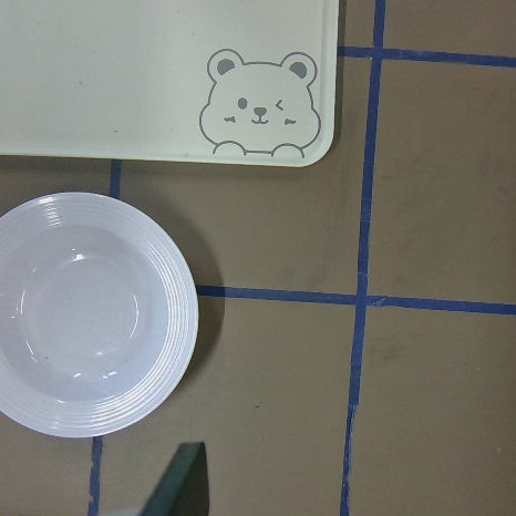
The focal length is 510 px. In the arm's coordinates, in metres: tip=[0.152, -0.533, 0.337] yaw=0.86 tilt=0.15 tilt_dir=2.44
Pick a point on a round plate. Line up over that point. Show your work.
Round plate: at (82, 293)
Where the gripper would land: (337, 343)
Gap right in the picture ~ -0.245 m
Gap up in the picture ~ 0.053 m
Picture right, in the arm's axes = (cos(yaw), sin(yaw)) = (cos(0.86), sin(0.86)) = (0.652, 0.758)
Picture up, in the arm's axes = (-sin(yaw), cos(yaw)) = (-0.758, 0.652)
Move = gap right * picture right + gap up * picture up = -0.245 * (0.652, 0.758) + 0.053 * (-0.758, 0.652) = (-0.200, -0.151) m
Target = tip + move = (0.152, -0.533) + (-0.200, -0.151) = (-0.048, -0.684) m
Distance to move = sqrt((-0.200)**2 + (-0.151)**2) = 0.251 m
Lined up already (within 0.02 m)? 0.251 >= 0.02, so no
